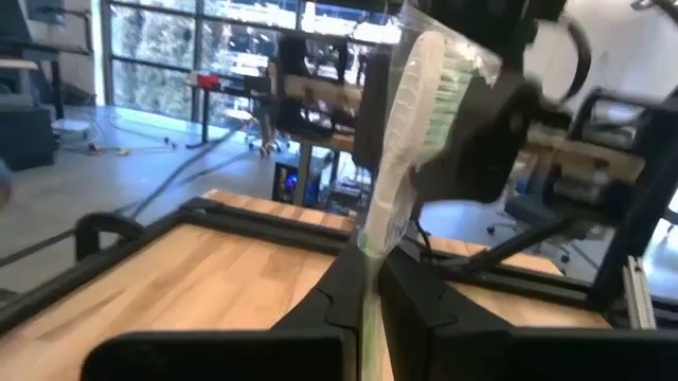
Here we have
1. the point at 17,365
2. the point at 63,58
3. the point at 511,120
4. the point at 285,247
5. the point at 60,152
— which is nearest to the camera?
the point at 511,120

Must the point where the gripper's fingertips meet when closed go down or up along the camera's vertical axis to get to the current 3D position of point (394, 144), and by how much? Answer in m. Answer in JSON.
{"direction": "up", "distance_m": 0.031}

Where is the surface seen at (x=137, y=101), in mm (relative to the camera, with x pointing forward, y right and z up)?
(4636, -2778, 1266)

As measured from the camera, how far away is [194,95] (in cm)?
451.1

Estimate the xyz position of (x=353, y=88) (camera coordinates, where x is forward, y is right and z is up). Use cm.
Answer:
(18.3, 0.6, 5.6)

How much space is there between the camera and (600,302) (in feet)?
1.786

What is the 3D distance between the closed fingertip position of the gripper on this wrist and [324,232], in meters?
0.529

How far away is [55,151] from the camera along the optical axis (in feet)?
10.601

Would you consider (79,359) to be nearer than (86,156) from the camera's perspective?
Yes

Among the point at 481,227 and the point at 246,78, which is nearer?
the point at 481,227

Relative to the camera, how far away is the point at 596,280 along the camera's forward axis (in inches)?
21.55

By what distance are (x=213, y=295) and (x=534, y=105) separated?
0.418 m

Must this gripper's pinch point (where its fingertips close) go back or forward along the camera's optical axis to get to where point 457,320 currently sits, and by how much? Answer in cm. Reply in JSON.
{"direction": "back", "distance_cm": 5.0}

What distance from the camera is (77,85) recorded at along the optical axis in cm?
413.3

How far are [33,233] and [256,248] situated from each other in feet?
7.374

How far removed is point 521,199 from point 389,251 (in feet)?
7.771

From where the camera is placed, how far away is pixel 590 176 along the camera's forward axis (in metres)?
0.158

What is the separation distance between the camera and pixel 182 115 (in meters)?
4.598

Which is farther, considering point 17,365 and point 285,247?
point 285,247

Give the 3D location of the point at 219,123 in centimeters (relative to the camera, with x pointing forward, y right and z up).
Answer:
(447.2, -158.5, 92.3)

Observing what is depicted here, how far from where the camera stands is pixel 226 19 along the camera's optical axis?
4229 millimetres

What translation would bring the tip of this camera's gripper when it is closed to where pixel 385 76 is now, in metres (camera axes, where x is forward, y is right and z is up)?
(0.042, 0.009, 0.071)

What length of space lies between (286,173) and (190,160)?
6.192ft

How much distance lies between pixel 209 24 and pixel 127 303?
15.386ft

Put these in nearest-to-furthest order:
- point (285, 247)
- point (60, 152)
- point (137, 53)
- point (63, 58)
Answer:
point (285, 247) < point (60, 152) < point (63, 58) < point (137, 53)

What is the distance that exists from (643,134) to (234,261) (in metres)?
0.492

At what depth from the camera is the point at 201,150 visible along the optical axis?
431.7 cm
